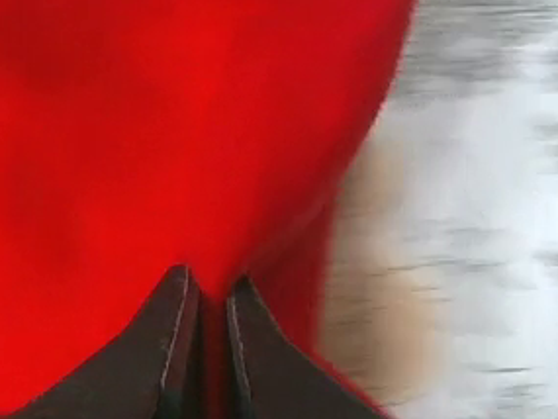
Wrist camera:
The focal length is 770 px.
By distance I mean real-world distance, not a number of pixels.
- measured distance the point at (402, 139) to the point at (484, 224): 2.9 centimeters
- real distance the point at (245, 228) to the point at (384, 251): 6.4 centimeters
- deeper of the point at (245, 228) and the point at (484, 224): the point at (484, 224)
